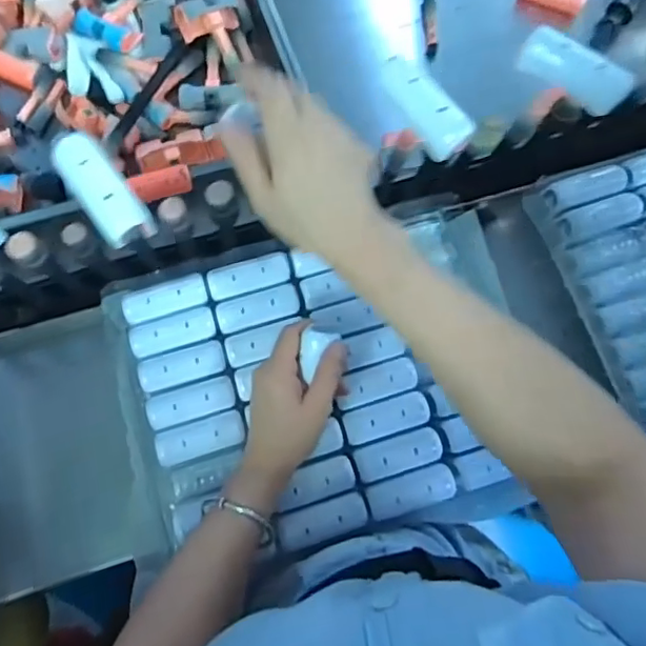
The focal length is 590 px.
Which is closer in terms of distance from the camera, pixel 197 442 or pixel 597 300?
pixel 197 442

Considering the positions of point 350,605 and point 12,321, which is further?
point 12,321

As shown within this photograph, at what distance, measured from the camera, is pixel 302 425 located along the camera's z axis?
0.464m

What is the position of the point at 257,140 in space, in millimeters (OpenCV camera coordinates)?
(-41, -112, 350)

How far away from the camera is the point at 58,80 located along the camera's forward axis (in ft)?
2.090

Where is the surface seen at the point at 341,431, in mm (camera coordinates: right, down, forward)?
(15, 93, 529)

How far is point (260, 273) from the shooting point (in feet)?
1.790

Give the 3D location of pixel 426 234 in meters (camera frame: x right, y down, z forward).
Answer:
(0.101, -0.090, 0.585)

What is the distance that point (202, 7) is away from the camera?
0.616 meters

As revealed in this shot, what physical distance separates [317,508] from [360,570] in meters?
0.066

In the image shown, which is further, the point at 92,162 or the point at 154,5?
the point at 154,5

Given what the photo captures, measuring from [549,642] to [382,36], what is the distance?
1.203 m

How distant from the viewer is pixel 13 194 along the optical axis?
1.977 ft

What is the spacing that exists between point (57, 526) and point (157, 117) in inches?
18.33

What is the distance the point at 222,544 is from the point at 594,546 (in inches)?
9.59

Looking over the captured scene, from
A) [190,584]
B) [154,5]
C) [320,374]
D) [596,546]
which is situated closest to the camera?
[596,546]

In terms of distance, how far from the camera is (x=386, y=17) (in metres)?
1.185

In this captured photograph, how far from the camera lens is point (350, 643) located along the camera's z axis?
11.88 inches

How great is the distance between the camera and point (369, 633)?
304 millimetres

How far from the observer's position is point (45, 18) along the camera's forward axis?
0.615 metres

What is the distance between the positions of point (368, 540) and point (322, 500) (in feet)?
0.158

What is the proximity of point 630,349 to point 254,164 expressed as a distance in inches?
16.46

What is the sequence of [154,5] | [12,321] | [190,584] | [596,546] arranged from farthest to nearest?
[154,5] → [12,321] → [190,584] → [596,546]
